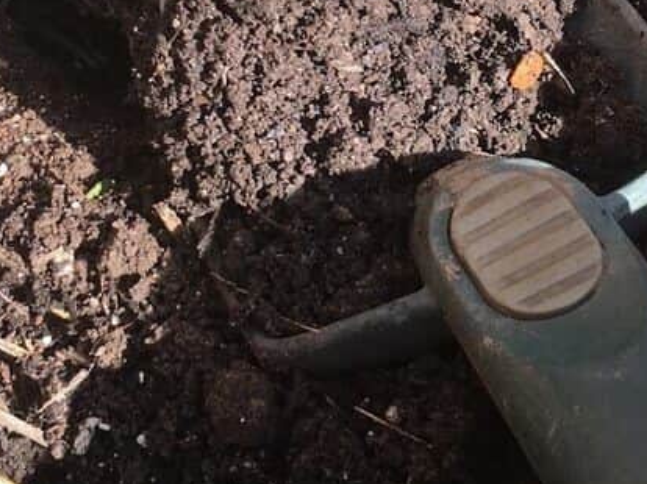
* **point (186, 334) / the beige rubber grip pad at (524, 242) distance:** 8.2 cm
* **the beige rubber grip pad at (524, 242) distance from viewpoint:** 32.9 cm
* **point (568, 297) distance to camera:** 32.0 cm
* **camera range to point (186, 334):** 37.1 cm
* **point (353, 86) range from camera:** 38.0 cm
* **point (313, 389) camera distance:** 36.3 cm
